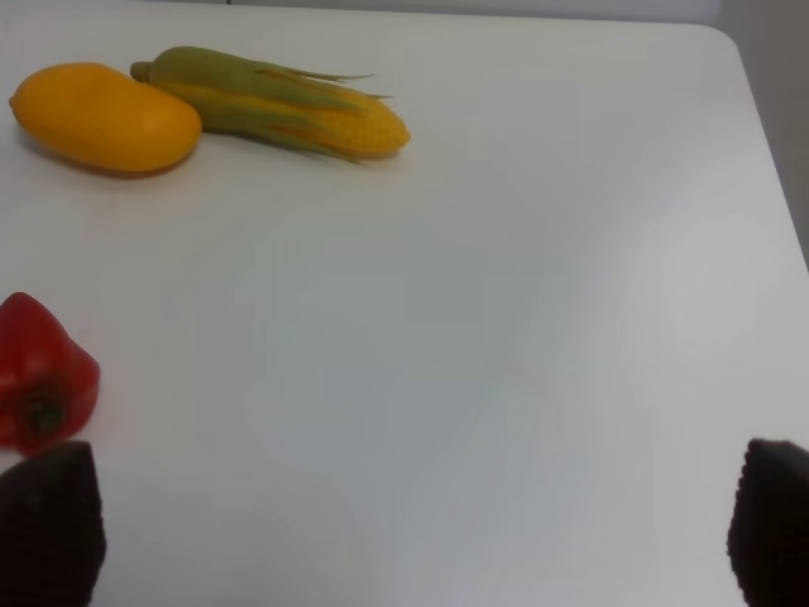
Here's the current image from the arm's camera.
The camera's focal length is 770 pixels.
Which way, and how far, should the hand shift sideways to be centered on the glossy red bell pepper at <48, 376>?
It's 15.6 centimetres to the left.
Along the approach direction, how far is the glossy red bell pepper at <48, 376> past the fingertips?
21.4 centimetres in the pointing direction.
